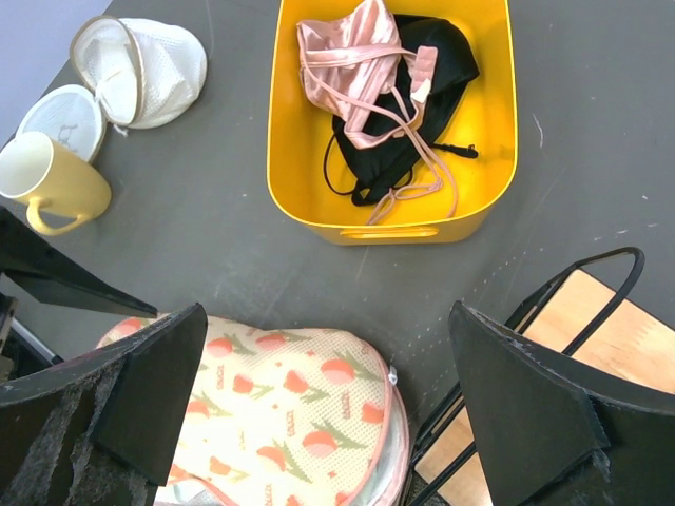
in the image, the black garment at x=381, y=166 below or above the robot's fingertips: above
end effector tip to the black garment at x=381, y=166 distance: 12 in
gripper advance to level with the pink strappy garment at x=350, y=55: 13 in
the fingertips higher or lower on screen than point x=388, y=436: higher
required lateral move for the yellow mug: left
